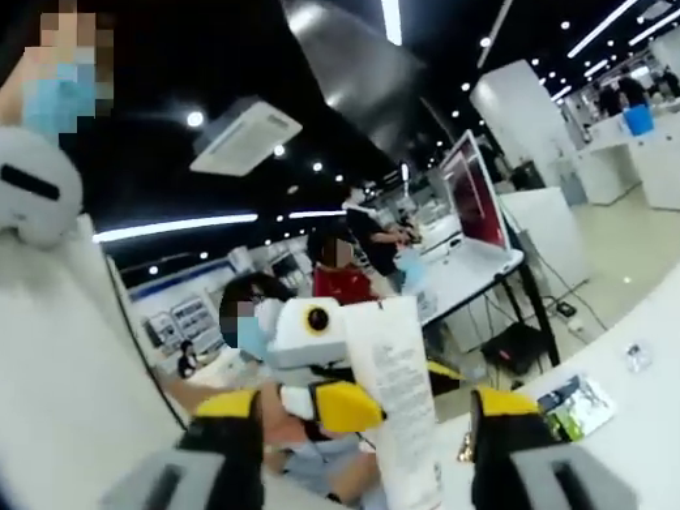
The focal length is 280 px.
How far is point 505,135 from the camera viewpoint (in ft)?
11.52

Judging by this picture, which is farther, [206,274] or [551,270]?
[206,274]

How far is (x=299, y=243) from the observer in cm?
555.9

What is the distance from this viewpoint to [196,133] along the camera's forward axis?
7.031 feet

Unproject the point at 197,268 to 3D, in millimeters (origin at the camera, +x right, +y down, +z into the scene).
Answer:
(-2647, 204, 4581)

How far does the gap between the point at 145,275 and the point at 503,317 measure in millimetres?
4776

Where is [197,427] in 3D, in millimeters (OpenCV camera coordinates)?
(-51, 58, 71)

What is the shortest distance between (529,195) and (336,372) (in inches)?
84.55

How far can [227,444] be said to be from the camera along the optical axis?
6.5 centimetres

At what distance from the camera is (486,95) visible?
133.45 inches

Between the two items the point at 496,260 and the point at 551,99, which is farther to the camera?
the point at 551,99

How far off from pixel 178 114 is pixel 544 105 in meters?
4.72

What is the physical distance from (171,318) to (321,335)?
4599 millimetres

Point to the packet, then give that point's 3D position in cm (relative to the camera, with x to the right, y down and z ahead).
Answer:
(577, 406), at (32.6, 20.8, 22.5)

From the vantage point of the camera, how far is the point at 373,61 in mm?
375

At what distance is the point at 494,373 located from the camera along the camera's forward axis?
132.4 cm

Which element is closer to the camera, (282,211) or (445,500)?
(445,500)

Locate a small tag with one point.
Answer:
(636,354)

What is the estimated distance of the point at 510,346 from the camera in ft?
4.32
